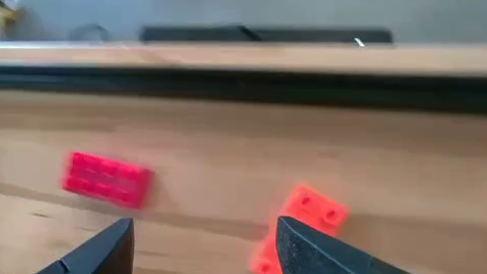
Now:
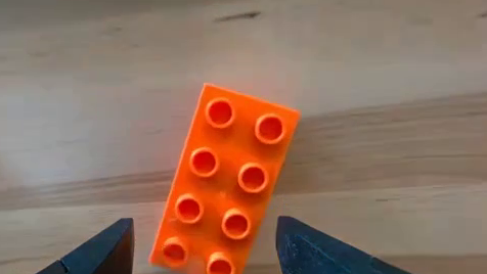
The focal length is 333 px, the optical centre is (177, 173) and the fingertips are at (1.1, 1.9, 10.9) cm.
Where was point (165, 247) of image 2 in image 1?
[262, 262]
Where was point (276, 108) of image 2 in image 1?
[335, 206]
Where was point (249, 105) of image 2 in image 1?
[321, 200]
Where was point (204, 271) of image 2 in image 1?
out of view
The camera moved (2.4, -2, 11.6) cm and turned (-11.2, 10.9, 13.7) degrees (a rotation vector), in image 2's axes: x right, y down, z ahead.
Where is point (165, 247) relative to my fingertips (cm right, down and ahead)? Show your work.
Same point in image 1: (262, 262)
Lens distortion: small
With the camera's turn undone = (262, 262) rotated by (11.2, -10.9, -13.7) degrees = (206, 180)
Disparity in y = 180 - 247 = -67 px
Pixels from centre = 180 - 173 = 7 px
Depth = (focal length * move down - pixels from centre * move ahead) / disparity = (333 * (-2) - 7 * 11.6) / (-67) = (-666 - 81.2) / (-67) = -747.2 / (-67) = 11.2 cm
Right of the camera = (x - centre x) * depth / focal length = (165 - 177) * 11.2 / 333 = -0.4 cm
Down from the camera = (y - centre y) * depth / focal length = (247 - 173) * 11.2 / 333 = 2.5 cm
From the fingertips = (right, down, depth) - fingertips = (-0.4, 2.5, 11.2) - (1.1, 1.9, 10.9) = (-1.5, 0.6, 0.3) cm
Would the fingertips close on that exact spot? yes
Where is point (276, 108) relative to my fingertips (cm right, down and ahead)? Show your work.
Same point in image 1: (335, 206)
Lens distortion: small
With the camera's turn undone = (335, 206) rotated by (11.2, -10.9, -13.7) degrees = (260, 112)
Disparity in x = 260 - 276 = -16 px
Pixels from centre = 260 - 177 = 83 px
Depth = (focal length * move right - pixels from centre * move ahead) / disparity = (333 * 2.4 - 83 * 11.6) / (-16) = (799.2 - 962.8) / (-16) = -163.6 / (-16) = 10.2 cm
Right of the camera = (x - centre x) * depth / focal length = (276 - 177) * 10.2 / 333 = 3.0 cm
Down from the camera = (y - centre y) * depth / focal length = (108 - 173) * 10.2 / 333 = -2.0 cm
From the fingertips = (right, down, depth) - fingertips = (3.0, -2.0, 10.2) - (1.1, 1.9, 10.9) = (1.9, -3.9, -0.7) cm
Would the fingertips close on that exact spot? no
